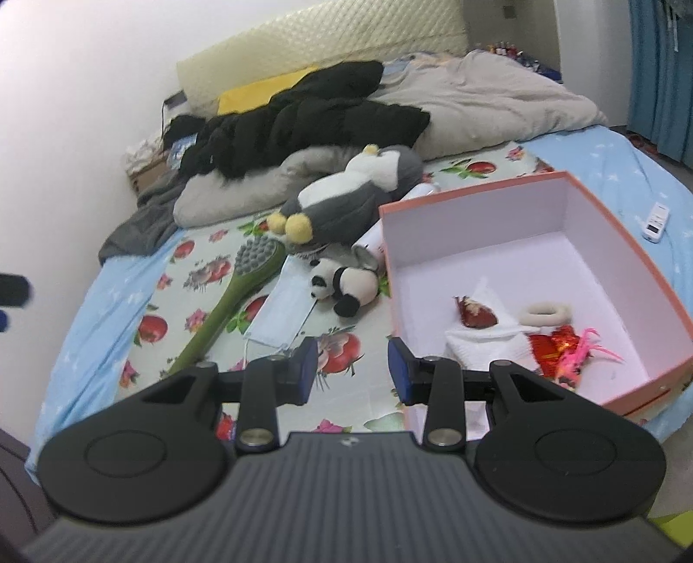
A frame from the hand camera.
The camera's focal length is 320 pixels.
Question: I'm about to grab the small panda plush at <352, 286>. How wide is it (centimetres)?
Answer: 6.8 cm

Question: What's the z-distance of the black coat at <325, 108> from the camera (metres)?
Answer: 0.688 m

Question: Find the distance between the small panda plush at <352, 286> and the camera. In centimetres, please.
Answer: 46.5 cm

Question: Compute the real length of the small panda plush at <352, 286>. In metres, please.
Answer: 0.097 m

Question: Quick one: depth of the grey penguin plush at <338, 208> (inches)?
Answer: 20.6 in

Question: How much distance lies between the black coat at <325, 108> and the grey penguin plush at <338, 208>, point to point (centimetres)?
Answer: 32.4 cm

